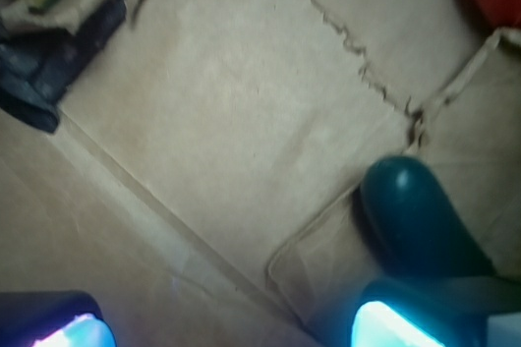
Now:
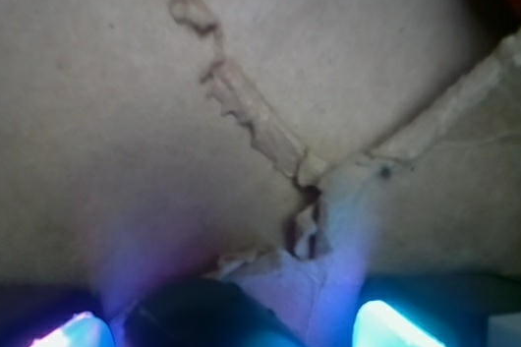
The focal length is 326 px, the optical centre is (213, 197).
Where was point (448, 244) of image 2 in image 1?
[480, 137]
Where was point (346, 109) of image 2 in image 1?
[422, 80]
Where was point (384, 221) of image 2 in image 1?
[448, 128]
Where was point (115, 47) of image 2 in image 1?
[320, 64]
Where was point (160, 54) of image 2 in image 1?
[339, 65]
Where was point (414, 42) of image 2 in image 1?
[446, 48]
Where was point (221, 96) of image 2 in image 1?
[367, 80]
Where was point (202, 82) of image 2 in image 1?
[358, 75]
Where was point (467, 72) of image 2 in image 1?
[472, 58]
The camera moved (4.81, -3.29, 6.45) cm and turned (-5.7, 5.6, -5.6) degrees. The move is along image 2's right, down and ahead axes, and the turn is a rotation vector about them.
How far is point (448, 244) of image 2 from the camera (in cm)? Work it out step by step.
Same point in image 1: (480, 137)
Lens distortion: too large to triangulate
Estimated depth ≈ 5.5 cm
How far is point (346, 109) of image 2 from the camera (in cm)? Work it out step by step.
Same point in image 1: (422, 80)
Lens distortion: too large to triangulate
Estimated depth ≈ 5.2 cm
